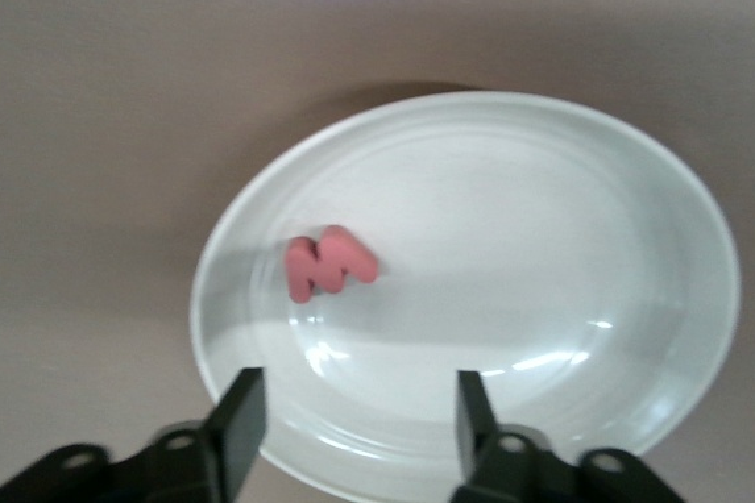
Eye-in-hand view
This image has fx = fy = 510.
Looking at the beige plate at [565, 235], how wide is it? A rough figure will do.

0.19 m.

